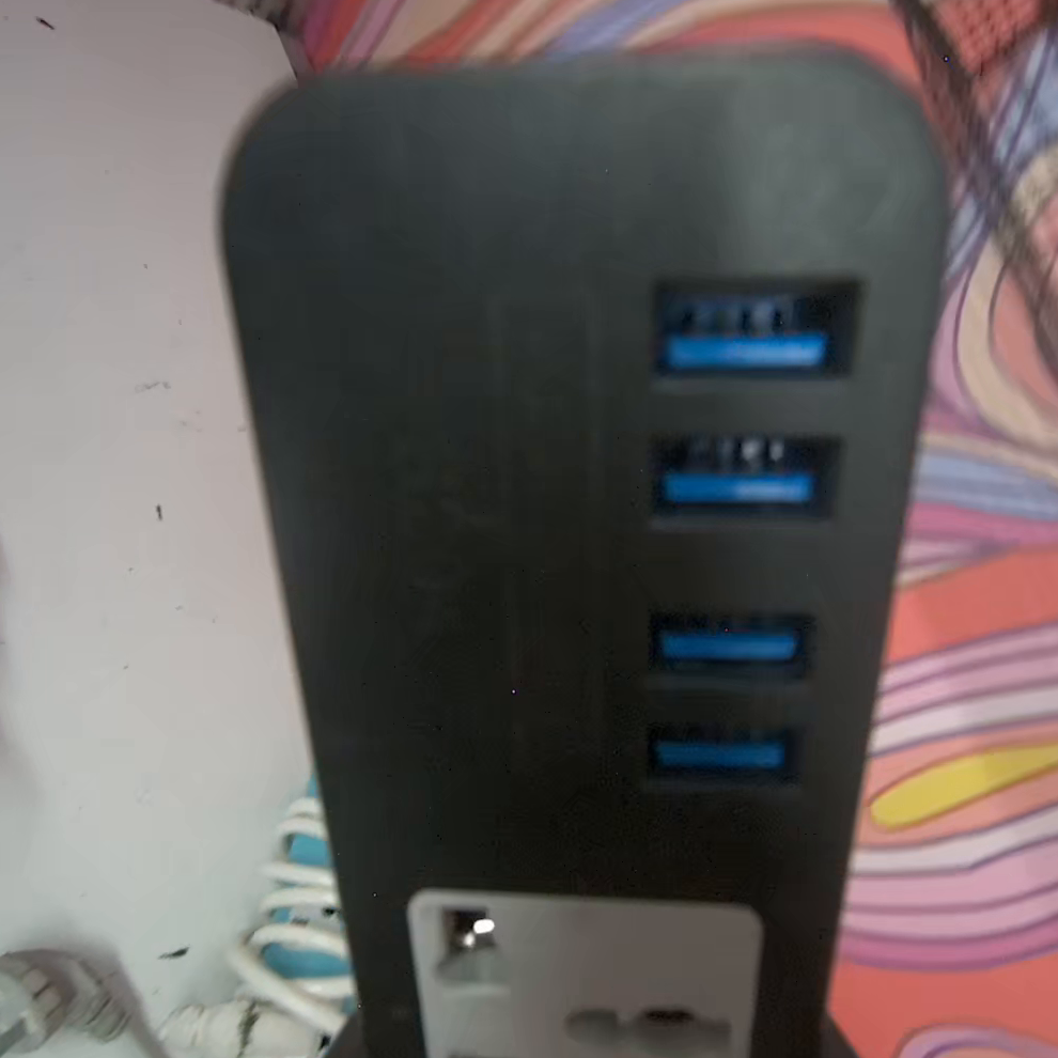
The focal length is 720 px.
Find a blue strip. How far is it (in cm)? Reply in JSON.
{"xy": [688, 348], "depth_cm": 5.0}
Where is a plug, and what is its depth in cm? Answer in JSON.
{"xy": [40, 994], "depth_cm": 26.5}
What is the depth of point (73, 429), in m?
0.365
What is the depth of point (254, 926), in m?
0.350
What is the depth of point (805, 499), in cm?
5.3
